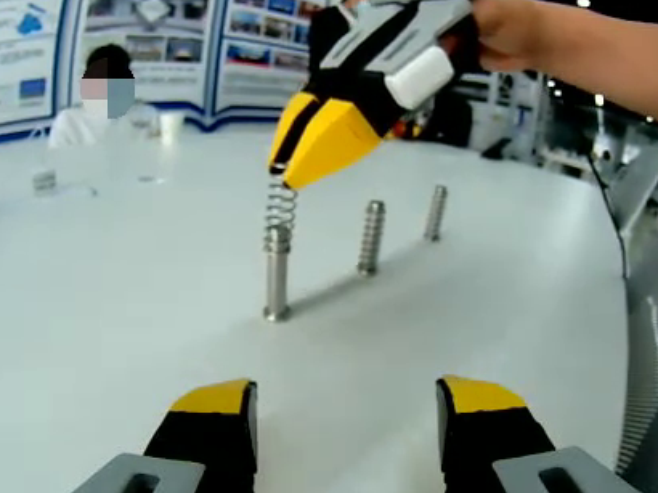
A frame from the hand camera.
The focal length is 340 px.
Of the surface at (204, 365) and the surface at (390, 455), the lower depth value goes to the surface at (390, 455).
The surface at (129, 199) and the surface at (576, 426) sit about 48.2 cm from each other.
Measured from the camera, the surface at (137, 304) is 19.6 cm away.
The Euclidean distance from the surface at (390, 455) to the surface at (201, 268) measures 19.1 cm.
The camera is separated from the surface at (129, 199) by 37.6 cm.
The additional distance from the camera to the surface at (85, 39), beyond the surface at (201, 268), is 109.6 cm.
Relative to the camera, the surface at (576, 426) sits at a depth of 12.5 cm.
